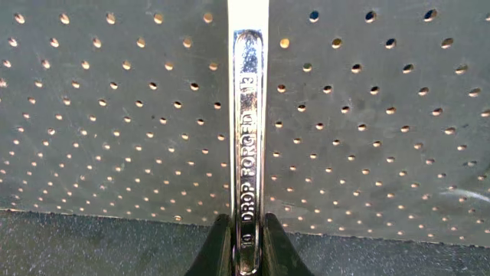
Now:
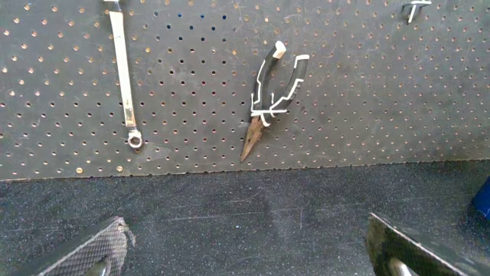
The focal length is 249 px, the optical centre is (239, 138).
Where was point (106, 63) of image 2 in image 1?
[221, 91]
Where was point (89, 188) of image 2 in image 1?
[191, 246]
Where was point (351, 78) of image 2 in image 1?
out of view
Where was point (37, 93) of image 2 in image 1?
[116, 133]
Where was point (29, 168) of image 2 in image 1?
[119, 208]
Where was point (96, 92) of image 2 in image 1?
[205, 134]
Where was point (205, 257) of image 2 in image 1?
out of view
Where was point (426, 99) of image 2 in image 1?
out of view
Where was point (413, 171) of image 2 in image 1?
out of view
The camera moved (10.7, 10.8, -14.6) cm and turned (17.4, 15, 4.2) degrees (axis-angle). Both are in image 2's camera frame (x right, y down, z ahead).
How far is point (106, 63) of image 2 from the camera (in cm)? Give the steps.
Match in image 1: (221, 91)
Lens distortion: small
Corrected for the turn = (221, 91) rotated by (-17.4, -15, -4.2) degrees = (152, 171)
Parallax in y = 171 - 63 = 108 px
Pixels from centre = 171 - 138 = 33 px
Depth = (focal length · move down - pixels from centre · move ahead) / parallax = (249 · 10.8 - 33 · (-14.6)) / 108 = (2689.2 - (-481.8)) / 108 = 3171 / 108 = 29.4 cm
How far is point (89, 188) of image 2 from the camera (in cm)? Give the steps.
Match in image 1: (191, 246)
Lens distortion: small
Corrected for the turn = (191, 246) rotated by (-17.4, -15, -4.2) degrees = (112, 380)
Parallax in y = 380 - 188 = 192 px
Pixels from centre = 380 - 138 = 242 px
Depth = (focal length · move down - pixels from centre · move ahead) / parallax = (249 · 10.8 - 242 · (-14.6)) / 192 = (2689.2 - (-3533.2)) / 192 = 6222.4 / 192 = 32.4 cm
